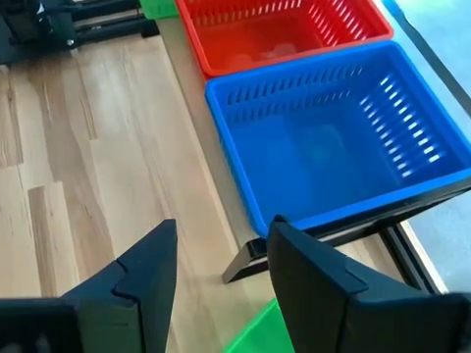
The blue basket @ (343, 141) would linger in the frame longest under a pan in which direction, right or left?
Right.
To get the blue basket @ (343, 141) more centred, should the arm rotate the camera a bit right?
Yes.
